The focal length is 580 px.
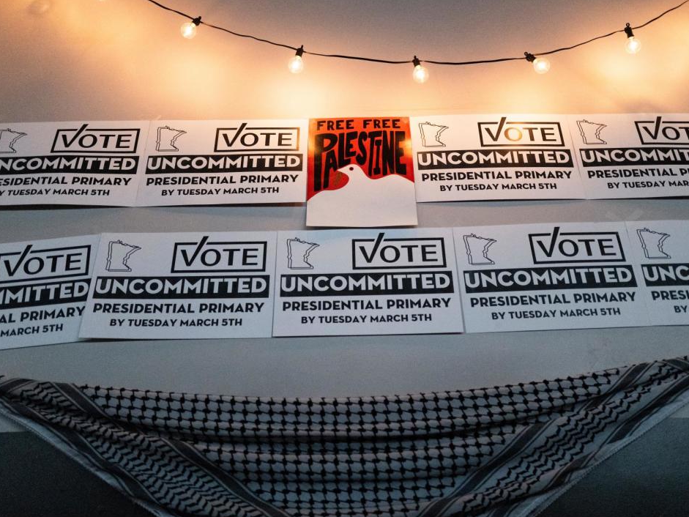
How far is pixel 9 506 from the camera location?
1406 mm

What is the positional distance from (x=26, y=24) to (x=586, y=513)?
2.43 m

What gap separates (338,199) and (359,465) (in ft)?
2.57

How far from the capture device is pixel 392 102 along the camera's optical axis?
77.9 inches

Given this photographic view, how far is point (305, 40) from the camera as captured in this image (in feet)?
6.99

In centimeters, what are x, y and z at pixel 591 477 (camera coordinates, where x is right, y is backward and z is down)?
(59, -137, 52)

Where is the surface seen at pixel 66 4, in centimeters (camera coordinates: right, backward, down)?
(-105, -224, -96)

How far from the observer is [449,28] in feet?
7.05

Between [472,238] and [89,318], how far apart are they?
109cm

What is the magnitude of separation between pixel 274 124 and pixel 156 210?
1.54 ft

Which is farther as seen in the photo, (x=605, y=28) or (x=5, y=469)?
(x=605, y=28)

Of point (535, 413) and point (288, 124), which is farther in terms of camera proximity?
point (288, 124)

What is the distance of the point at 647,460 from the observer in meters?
1.38

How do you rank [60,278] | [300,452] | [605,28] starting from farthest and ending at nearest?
[605,28] → [60,278] → [300,452]

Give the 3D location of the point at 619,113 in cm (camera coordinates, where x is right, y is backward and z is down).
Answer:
(92, -194, -49)

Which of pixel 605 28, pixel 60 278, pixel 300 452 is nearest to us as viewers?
pixel 300 452

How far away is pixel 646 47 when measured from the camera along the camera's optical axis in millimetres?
2088

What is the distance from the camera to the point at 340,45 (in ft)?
6.92

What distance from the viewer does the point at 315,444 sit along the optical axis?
1.36 m

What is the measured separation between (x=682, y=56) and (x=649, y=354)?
1183 mm

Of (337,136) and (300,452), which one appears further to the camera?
(337,136)

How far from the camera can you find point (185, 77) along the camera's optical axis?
2.05 m

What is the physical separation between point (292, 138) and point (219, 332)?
0.68 metres
